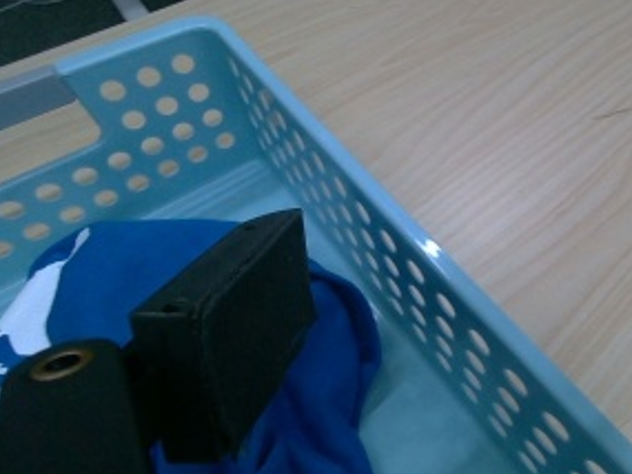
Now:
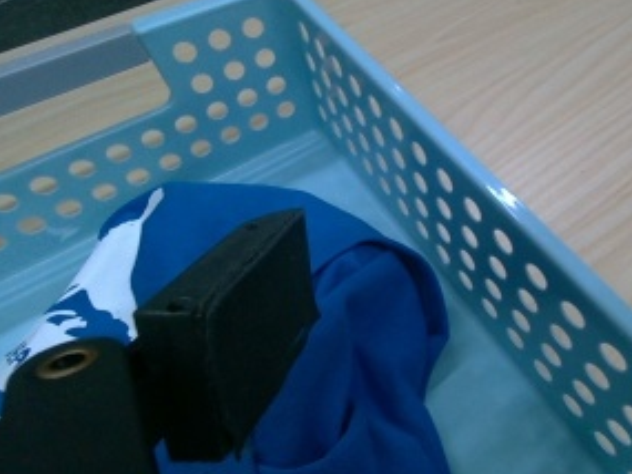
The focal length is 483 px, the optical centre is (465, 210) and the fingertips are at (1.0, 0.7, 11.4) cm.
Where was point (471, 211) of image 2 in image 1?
[387, 242]
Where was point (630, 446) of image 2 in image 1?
[545, 465]
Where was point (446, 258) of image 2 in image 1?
[379, 284]
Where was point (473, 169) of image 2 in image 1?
[384, 203]
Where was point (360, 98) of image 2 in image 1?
[287, 132]
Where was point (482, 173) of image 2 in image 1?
[394, 207]
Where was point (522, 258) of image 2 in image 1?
[433, 288]
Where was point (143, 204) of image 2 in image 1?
[70, 245]
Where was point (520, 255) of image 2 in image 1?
[431, 286]
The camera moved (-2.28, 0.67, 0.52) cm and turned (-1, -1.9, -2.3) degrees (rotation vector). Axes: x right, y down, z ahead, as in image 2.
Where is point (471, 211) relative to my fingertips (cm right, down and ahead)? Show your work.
Match in image 1: (387, 242)
Lens distortion: small
Corrected for the turn = (387, 242) rotated by (1, 1.9, 2.3) degrees = (402, 231)
Parallax in x = 402 − 471 = -69 px
Pixels from centre = 402 − 465 = -63 px
Depth = (focal length × move right − pixels from centre × move ahead) / parallax = (483 × (-2.28) − (-63) × 0.52) / (-69) = (-1101.24 − (-32.76)) / (-69) = -1068.48 / (-69) = 15.5 cm
Right of the camera = (x − centre x) × depth / focal length = (471 − 465) × 15.5 / 483 = 0.2 cm
Down from the camera = (y − centre y) × depth / focal length = (211 − 210) × 15.5 / 483 = 0.0 cm
From the fingertips = (right, down, depth) − fingertips = (0.2, 0.0, 15.5) − (1.0, 0.7, 11.4) = (-0.8, -0.7, 4.1) cm
Would the fingertips close on that exact spot? no
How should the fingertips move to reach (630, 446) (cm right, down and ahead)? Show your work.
Match in image 1: (545, 465)
Lens distortion: small
Corrected for the turn = (545, 465) rotated by (1, 1.9, 2.3) degrees = (551, 459)
Parallax in x = 551 − 630 = -79 px
Pixels from centre = 551 − 465 = 86 px
Depth = (focal length × move right − pixels from centre × move ahead) / parallax = (483 × (-2.28) − 86 × 0.52) / (-79) = (-1101.24 − 44.72) / (-79) = -1145.96 / (-79) = 14.5 cm
Right of the camera = (x − centre x) × depth / focal length = (630 − 465) × 14.5 / 483 = 5.0 cm
Down from the camera = (y − centre y) × depth / focal length = (446 − 210) × 14.5 / 483 = 7.1 cm
From the fingertips = (right, down, depth) − fingertips = (5.0, 7.1, 14.5) − (1.0, 0.7, 11.4) = (4.0, 6.4, 3.1) cm
Would the fingertips close on that exact spot? no
